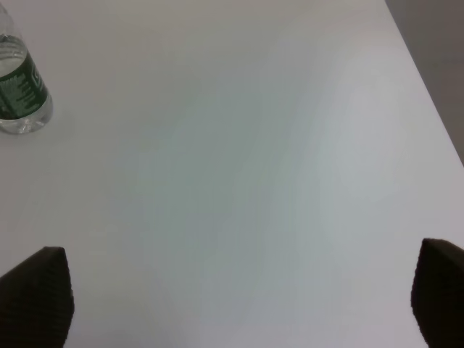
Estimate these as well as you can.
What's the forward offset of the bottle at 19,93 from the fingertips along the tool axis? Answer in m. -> Approximately 0.30 m
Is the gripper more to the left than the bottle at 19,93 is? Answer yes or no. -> No
